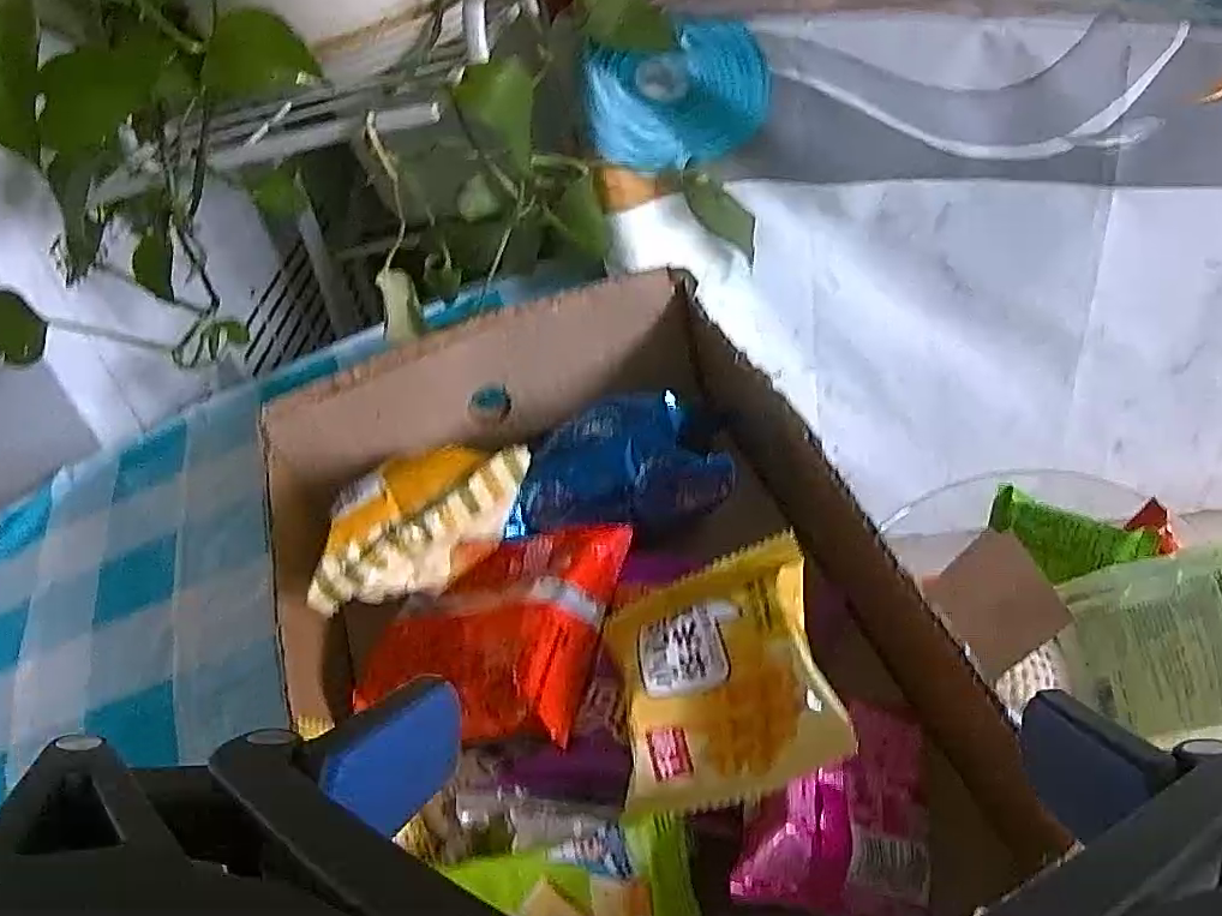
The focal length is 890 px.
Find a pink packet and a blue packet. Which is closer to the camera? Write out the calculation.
Pink packet: at (855, 822), depth ≈ 22.8 cm
Blue packet: at (627, 462), depth ≈ 31.5 cm
Compare the depths: 22.8 < 31.5
Closer: pink packet
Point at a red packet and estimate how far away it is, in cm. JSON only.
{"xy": [495, 630], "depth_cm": 26.9}
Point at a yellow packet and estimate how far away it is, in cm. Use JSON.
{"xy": [723, 678], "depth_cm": 24.2}
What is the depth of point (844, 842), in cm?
22.1
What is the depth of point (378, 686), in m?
0.268
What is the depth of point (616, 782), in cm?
23.7
